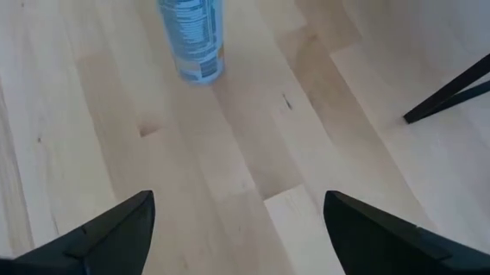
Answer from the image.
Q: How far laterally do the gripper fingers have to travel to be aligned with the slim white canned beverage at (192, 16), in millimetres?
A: 31 mm left
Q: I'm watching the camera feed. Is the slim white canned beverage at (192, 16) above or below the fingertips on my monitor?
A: above
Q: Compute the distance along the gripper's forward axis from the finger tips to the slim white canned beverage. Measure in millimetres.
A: 156 mm
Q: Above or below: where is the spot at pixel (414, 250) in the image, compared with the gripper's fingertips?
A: below
